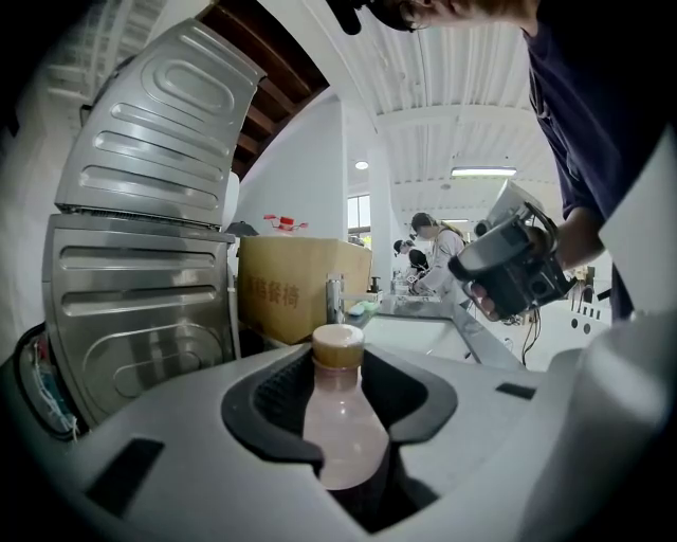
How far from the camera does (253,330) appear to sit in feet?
2.407

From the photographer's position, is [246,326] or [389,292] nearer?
[246,326]

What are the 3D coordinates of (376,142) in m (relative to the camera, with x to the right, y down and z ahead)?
(0.488, -1.657, 1.712)

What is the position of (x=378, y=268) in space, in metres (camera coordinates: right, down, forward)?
(0.478, -0.022, 1.878)

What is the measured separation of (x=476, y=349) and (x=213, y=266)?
29.09 inches

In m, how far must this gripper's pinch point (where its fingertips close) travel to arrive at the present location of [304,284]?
0.473

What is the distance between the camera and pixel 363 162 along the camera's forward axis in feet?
8.025

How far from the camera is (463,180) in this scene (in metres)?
2.717

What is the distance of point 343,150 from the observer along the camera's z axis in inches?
44.10

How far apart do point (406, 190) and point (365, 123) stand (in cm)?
246.5

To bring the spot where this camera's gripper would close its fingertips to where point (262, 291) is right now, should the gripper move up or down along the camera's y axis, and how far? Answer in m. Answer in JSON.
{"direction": "down", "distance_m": 0.040}

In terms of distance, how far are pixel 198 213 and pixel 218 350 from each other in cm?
42.0

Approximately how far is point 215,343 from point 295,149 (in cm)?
167.3

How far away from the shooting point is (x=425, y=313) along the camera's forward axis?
1.948 feet

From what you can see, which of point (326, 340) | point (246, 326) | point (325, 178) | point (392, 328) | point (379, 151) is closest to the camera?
point (326, 340)

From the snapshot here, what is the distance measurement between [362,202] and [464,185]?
113.47 inches

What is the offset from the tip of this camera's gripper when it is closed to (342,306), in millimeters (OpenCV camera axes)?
(4, 58, 371)

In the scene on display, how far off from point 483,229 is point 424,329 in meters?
0.403

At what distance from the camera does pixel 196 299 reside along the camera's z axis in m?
0.355

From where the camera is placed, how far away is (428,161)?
2.304 m

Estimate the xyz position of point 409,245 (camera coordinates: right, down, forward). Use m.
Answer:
(1.068, -0.375, 2.246)

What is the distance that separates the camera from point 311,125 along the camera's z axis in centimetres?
124.0

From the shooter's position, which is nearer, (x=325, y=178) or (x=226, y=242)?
(x=226, y=242)

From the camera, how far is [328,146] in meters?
1.159

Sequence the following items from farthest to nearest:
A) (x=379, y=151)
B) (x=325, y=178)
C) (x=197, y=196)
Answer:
(x=379, y=151) > (x=325, y=178) > (x=197, y=196)

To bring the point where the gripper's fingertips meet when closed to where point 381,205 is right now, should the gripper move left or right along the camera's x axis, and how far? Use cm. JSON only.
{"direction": "right", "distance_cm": 51.7}

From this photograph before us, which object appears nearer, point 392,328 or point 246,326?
point 392,328
